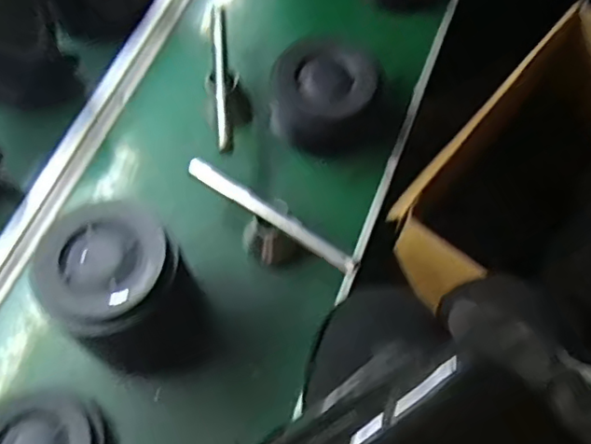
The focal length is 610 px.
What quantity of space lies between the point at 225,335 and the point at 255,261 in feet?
0.28

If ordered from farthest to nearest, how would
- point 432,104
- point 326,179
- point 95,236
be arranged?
point 432,104
point 326,179
point 95,236

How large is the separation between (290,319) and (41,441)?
0.26m

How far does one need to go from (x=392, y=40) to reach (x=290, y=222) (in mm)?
305

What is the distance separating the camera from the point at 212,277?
0.63 m

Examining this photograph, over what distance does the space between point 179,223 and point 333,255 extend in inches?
6.65

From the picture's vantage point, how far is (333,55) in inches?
26.92

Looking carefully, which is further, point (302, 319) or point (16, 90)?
point (16, 90)

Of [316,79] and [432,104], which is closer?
[316,79]

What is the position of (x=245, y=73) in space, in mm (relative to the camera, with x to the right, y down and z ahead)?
(-65, -193, 789)

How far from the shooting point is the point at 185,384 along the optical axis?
614 millimetres

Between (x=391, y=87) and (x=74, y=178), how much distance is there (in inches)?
15.90

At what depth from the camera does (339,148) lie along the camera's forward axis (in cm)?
75.0

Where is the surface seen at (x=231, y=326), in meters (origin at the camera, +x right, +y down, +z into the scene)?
(-0.066, 0.107, 0.627)

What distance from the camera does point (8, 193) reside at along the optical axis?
692mm

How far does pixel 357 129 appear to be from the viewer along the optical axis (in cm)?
76.0

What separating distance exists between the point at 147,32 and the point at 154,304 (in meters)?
0.43

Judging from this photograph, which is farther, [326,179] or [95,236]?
[326,179]

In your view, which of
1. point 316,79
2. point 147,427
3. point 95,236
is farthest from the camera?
point 316,79

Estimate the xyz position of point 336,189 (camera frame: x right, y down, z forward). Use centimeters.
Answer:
(4.9, -3.9, 72.9)

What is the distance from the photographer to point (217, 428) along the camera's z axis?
60.5 cm

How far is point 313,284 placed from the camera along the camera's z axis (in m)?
0.66

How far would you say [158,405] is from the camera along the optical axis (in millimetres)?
606
